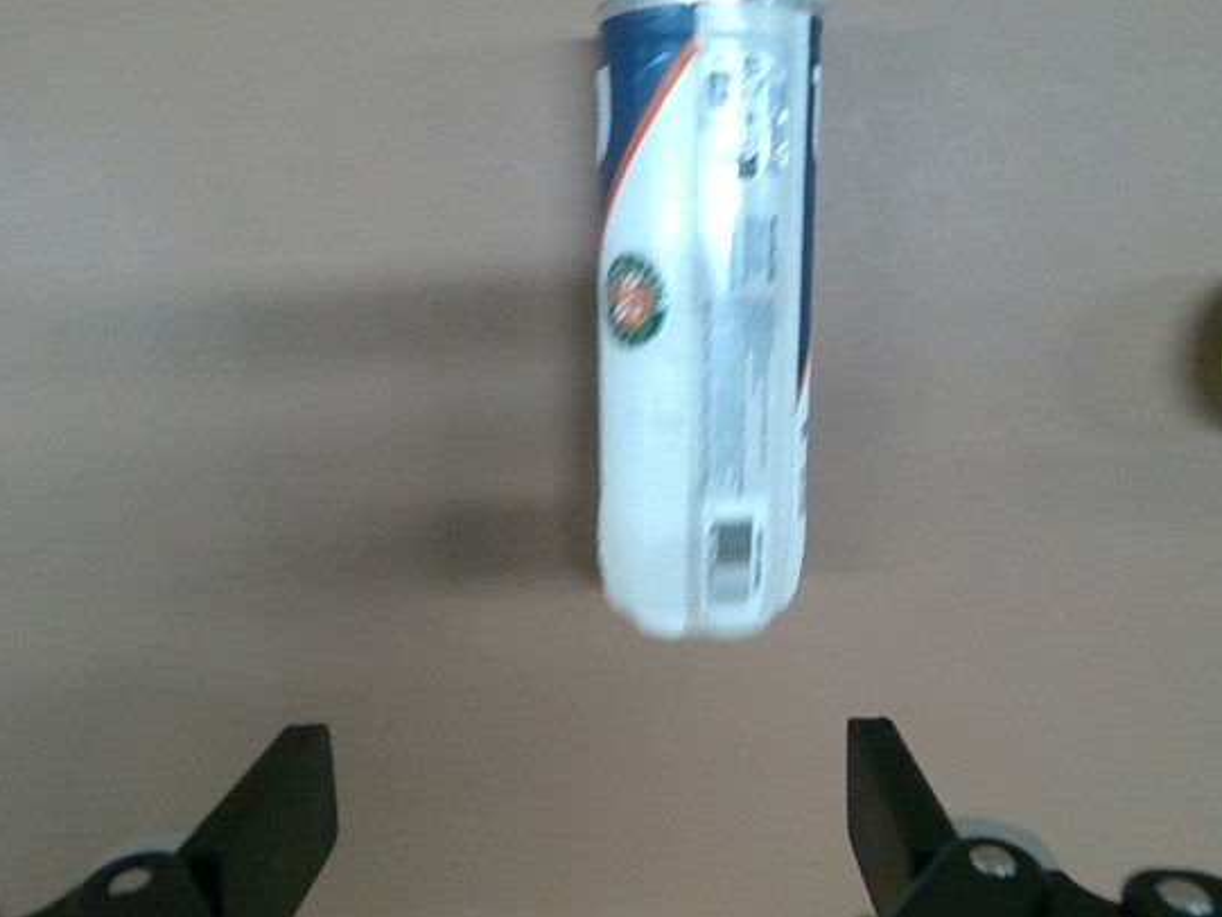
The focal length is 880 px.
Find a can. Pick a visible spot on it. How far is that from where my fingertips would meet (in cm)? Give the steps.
Where the fingertips would meet: at (591, 735), depth: about 16.4 cm
Can: at (712, 57), depth: about 25.6 cm
Ahead = object depth - fingertip depth = 25.6 - 16.4 = 9.2 cm
Right of the fingertips: about 2.9 cm
Down from the fingertips: about -16.5 cm
Total distance = sqrt(ahead^2 + right^2 + down^2) = sqrt(9.2^2 + 2.9^2 + (-16.5)^2) = 19.1 cm
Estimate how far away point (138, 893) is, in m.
0.100
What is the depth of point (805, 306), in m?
0.287
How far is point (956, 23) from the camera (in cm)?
32.1
